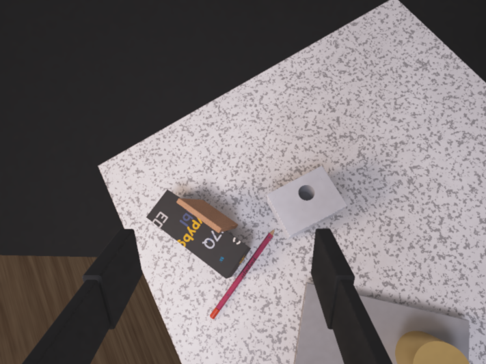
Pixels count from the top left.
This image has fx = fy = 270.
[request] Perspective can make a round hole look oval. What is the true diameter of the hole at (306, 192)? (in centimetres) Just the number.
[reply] 1.9
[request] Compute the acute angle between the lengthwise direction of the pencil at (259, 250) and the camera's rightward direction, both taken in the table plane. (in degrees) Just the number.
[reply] 53
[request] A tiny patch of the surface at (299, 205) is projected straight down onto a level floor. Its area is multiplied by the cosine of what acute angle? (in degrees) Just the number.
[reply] 0
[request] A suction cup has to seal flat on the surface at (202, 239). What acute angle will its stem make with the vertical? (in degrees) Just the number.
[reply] 0
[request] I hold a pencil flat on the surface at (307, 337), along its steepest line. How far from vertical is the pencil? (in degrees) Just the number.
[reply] 90
